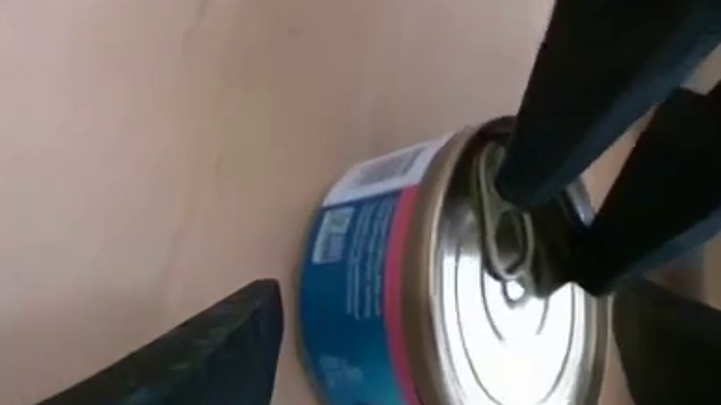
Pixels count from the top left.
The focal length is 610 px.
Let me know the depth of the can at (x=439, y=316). Roughly 0.120 m
